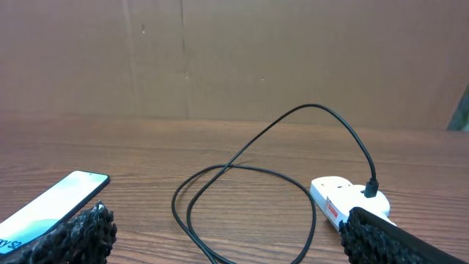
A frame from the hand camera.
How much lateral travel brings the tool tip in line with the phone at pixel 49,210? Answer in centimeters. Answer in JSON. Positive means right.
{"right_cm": -26.1}

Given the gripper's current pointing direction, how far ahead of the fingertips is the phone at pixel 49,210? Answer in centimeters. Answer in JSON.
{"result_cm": 18.4}

